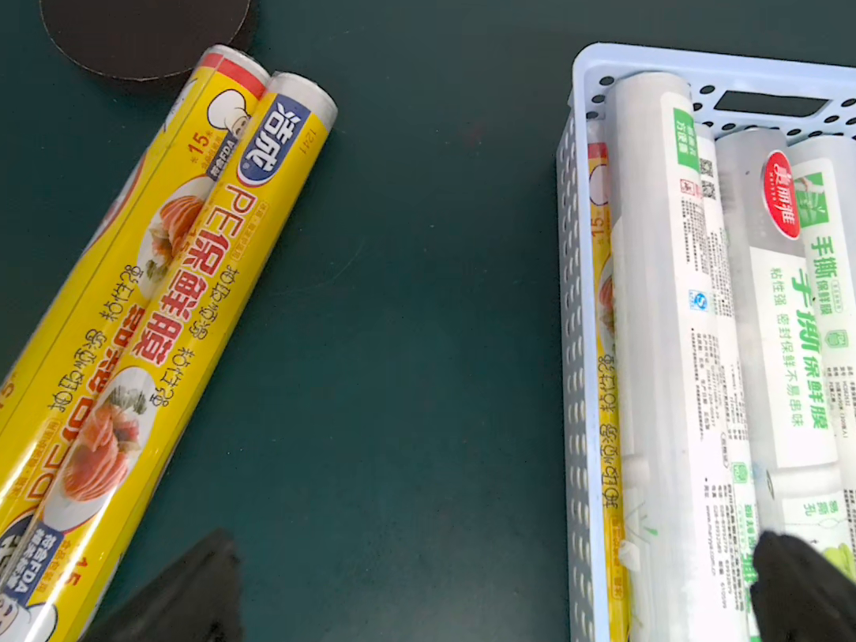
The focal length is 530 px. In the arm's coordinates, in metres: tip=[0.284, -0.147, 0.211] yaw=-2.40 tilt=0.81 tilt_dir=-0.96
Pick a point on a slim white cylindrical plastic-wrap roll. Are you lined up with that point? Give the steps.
Slim white cylindrical plastic-wrap roll: at (683, 488)
Spot straight below the gripper: (452, 496)
Gap right in the image: about 0.092 m
Gap up in the image: about 0.007 m
Image right, in the arm's axes = (cos(yaw), sin(yaw)) = (cos(-2.40), sin(-2.40)) = (-0.737, -0.675)
Image up, in the arm's axes = (-sin(yaw), cos(yaw)) = (0.675, -0.737)
Move = gap right * image right + gap up * image up = 0.092 * (-0.737, -0.675) + 0.007 * (0.675, -0.737) = (-0.063, -0.067) m
Target = tip + move = (0.284, -0.147) + (-0.063, -0.067) = (0.221, -0.214) m
Length of the move = sqrt((-0.063)^2 + (-0.067)^2) = 0.092 m
Lined up (within 0.02 m)? 0.092 >= 0.02, so no
